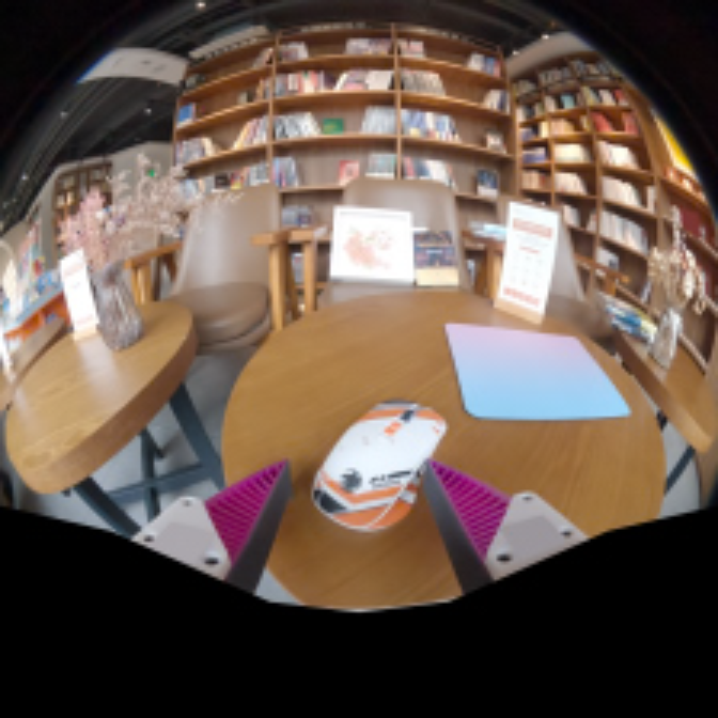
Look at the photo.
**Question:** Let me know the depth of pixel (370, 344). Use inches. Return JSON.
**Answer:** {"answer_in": 14.7}

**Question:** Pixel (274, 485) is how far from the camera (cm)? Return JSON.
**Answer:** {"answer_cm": 12.1}

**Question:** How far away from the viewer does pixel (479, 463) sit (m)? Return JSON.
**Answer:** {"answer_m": 0.208}

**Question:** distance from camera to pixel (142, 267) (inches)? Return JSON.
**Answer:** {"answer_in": 30.2}

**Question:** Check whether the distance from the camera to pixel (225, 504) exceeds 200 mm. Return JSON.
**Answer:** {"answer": false}

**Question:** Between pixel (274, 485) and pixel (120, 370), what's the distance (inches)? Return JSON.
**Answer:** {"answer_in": 14.9}

